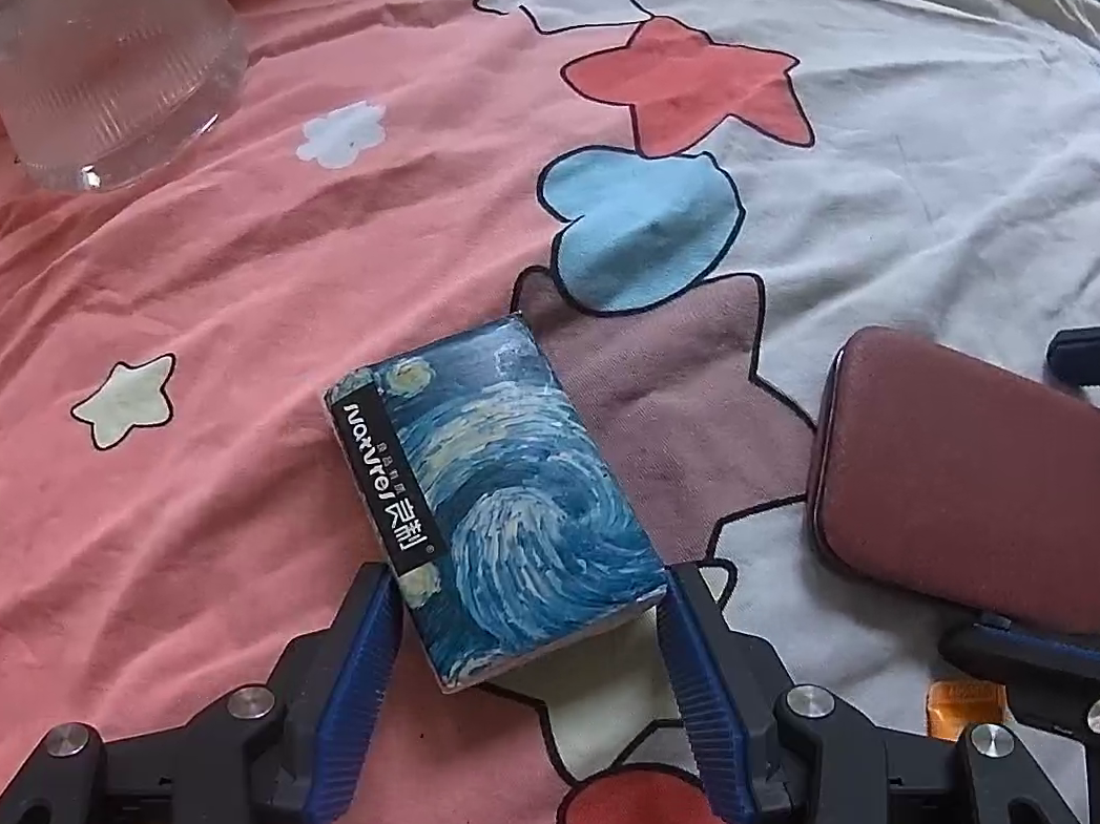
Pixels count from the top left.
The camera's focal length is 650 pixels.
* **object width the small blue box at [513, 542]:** 42 millimetres
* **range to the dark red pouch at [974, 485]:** 119 millimetres
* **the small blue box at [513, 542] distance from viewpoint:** 110 millimetres
